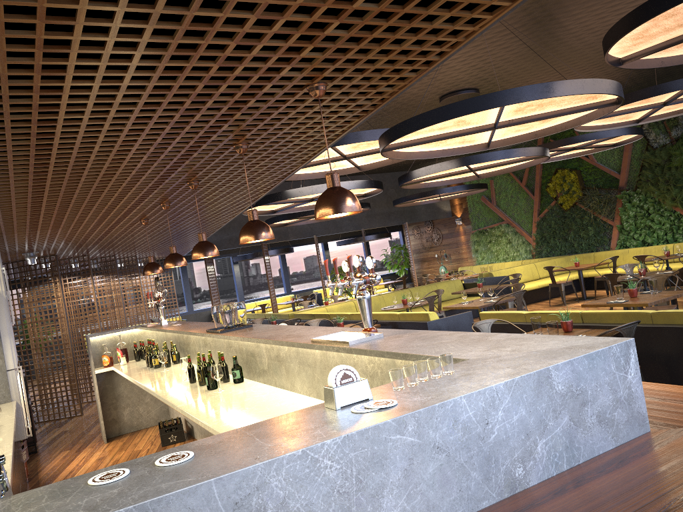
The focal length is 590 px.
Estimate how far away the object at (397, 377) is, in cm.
173.1
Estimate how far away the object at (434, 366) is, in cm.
180.5
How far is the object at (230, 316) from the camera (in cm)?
501.5
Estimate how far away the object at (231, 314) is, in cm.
487.7
